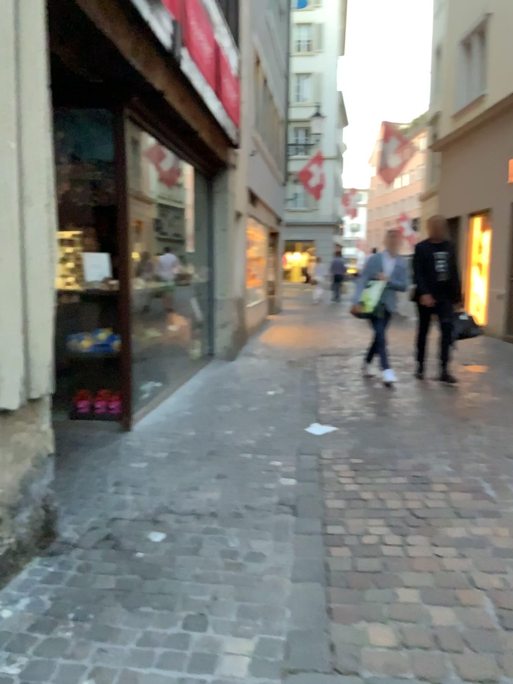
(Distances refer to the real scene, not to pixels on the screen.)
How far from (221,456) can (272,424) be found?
2.82 ft

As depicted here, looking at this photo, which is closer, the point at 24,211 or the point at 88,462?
the point at 24,211

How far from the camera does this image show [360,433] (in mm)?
4289

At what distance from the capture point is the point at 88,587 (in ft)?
7.07

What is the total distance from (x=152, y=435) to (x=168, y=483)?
3.13 feet

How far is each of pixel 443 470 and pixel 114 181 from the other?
9.87 ft

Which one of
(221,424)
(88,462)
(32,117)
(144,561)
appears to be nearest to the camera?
(32,117)

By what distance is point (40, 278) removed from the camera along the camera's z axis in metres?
2.19

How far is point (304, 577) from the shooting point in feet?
7.56

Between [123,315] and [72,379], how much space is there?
2.29 feet

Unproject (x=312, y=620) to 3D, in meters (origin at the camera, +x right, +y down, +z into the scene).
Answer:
(0.20, 1.01, 2.03)

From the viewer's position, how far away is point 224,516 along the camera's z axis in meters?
2.84

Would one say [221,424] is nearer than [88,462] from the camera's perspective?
No

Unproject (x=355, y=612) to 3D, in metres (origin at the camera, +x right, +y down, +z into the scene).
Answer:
(0.36, 1.00, 2.07)

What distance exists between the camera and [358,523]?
109 inches

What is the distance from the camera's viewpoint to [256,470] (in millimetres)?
3498

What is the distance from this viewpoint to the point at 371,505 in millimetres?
2980

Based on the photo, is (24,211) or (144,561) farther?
(144,561)

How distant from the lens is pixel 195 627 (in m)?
1.96

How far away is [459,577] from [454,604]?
0.62 feet

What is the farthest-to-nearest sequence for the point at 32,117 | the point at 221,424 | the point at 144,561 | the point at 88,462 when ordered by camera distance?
the point at 221,424
the point at 88,462
the point at 144,561
the point at 32,117

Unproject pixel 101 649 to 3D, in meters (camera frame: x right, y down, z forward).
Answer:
(-0.49, 1.01, 1.83)

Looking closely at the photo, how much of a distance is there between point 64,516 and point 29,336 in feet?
3.34
